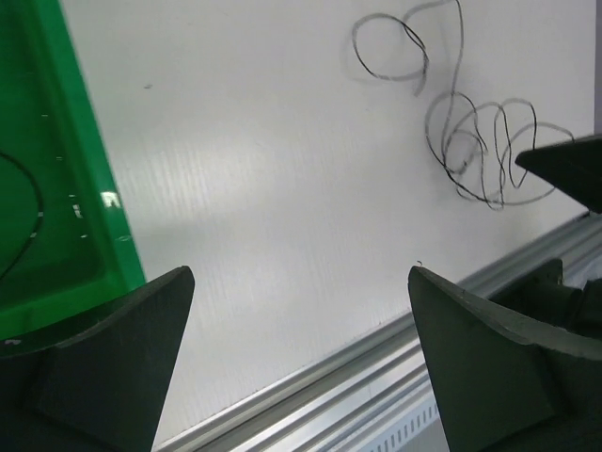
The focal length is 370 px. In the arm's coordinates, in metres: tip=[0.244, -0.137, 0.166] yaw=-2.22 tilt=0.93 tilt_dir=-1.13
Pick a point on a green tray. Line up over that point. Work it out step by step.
Green tray: pixel (78, 264)
Spot straight below the gripper: (195, 237)
Gap right in the image ≈ -0.078 m
Gap up in the image ≈ -0.014 m
Image right, in the arm's axes = (cos(yaw), sin(yaw)) = (cos(-2.22), sin(-2.22)) = (-0.605, -0.797)
Image up, in the arm's axes = (-sin(yaw), cos(yaw)) = (0.797, -0.605)
Move = gap right × image right + gap up × image up = -0.078 × (-0.605, -0.797) + (-0.014) × (0.797, -0.605) = (0.036, 0.071) m
New position = tip + move = (0.244, -0.137) + (0.036, 0.071) = (0.280, -0.066) m
Length of the move = √(0.036² + 0.071²) = 0.080 m
Lined up before the move (within 0.02 m)? 0.080 ≥ 0.02, so no
